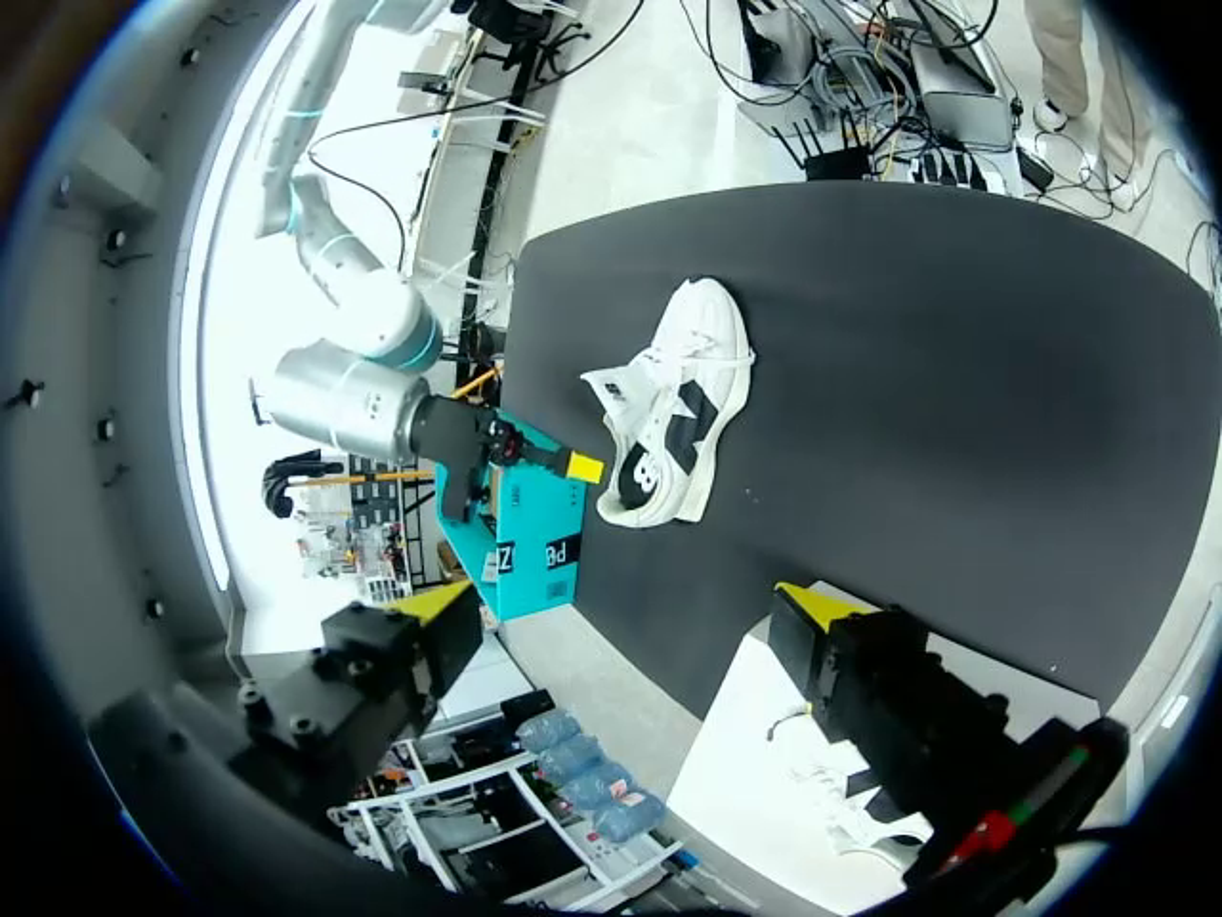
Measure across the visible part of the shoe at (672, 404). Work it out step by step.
Actual size ≈ 23.5 cm
Edges: (661, 320), (687, 519)
Size in the image = √((687 - 661)² + (519 - 320)²) = 201 px
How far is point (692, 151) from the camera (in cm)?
135.9
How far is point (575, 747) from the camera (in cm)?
210.0
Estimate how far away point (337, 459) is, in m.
2.37
